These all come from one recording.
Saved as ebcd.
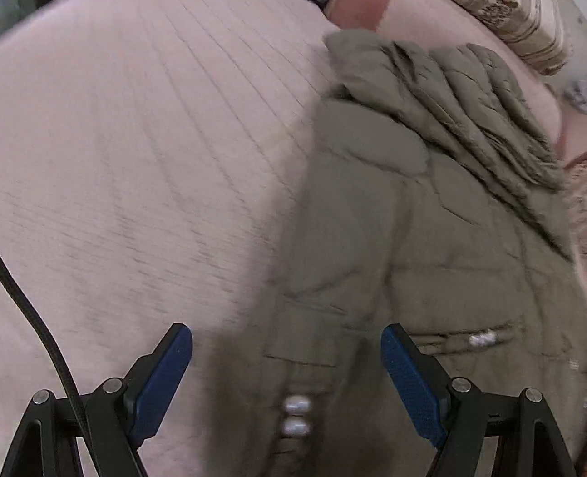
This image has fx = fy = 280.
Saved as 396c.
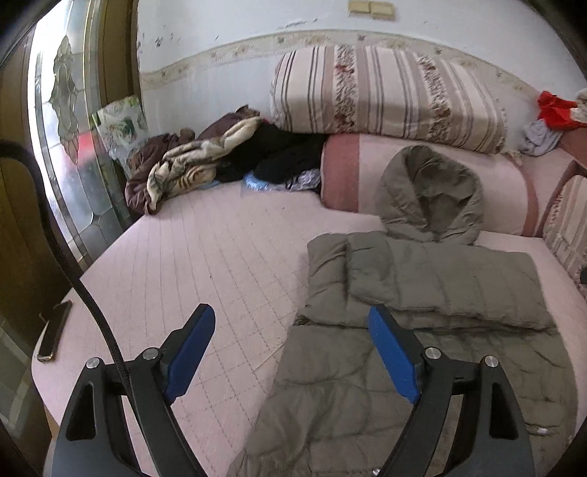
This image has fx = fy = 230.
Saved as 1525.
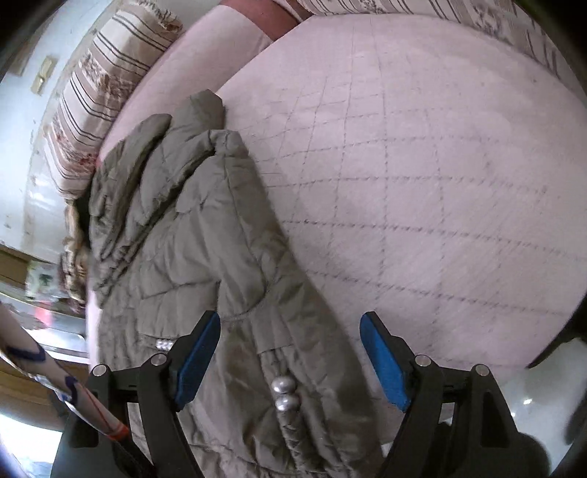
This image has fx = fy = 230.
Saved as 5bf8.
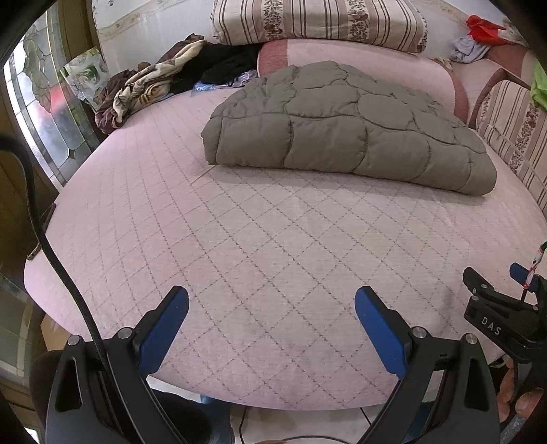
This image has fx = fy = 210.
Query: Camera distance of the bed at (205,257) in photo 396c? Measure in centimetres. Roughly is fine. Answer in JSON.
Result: {"result_cm": 43}
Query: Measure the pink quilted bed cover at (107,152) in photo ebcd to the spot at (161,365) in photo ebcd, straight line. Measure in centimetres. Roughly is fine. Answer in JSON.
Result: {"result_cm": 14}
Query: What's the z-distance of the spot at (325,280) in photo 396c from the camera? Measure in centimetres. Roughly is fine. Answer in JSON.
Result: {"result_cm": 30}
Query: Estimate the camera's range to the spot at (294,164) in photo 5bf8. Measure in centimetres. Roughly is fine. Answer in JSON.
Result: {"result_cm": 27}
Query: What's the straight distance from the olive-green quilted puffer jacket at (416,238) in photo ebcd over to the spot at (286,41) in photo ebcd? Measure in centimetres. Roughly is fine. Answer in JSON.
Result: {"result_cm": 30}
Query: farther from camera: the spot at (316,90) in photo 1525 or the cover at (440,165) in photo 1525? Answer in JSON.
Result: {"result": "spot at (316,90) in photo 1525"}
